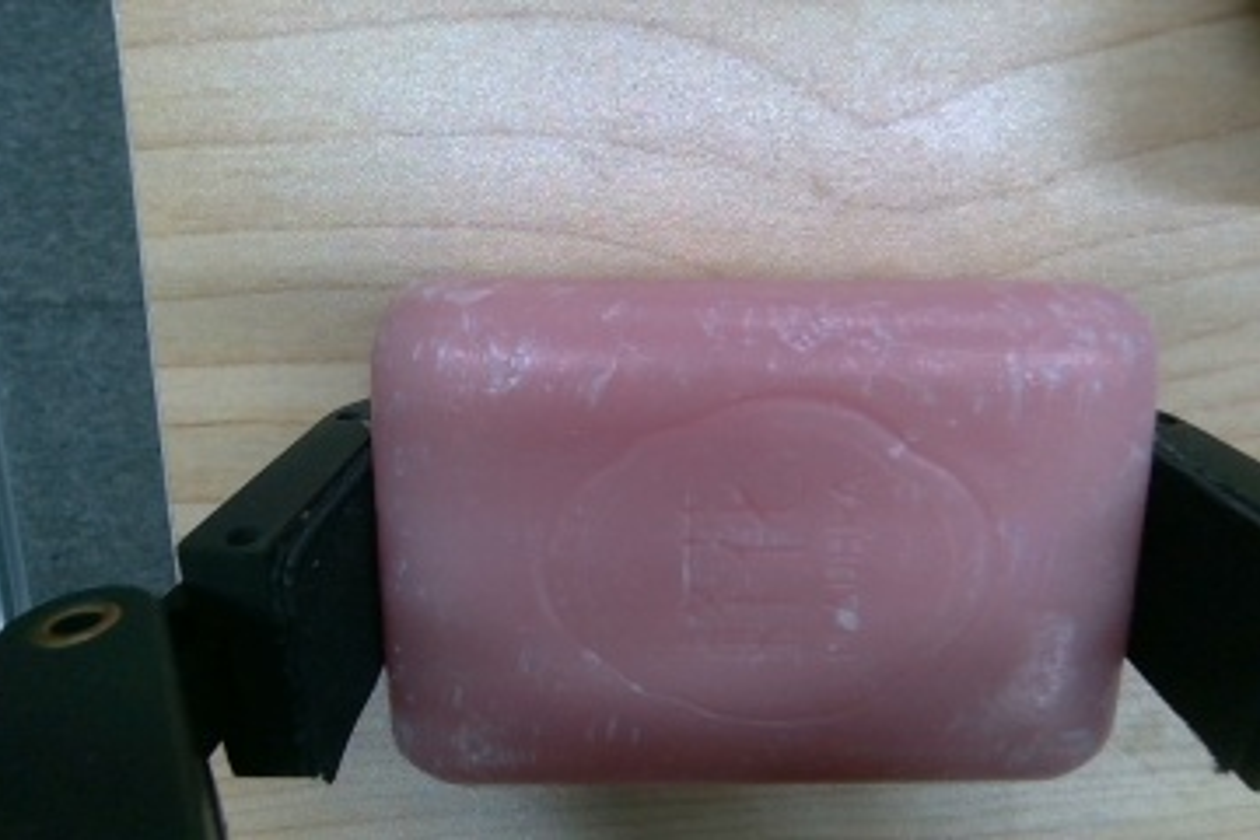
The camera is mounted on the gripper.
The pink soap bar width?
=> approx. 1.9 in
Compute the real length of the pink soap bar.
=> approx. 2.8 in
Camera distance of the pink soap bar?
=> approx. 2.7 in
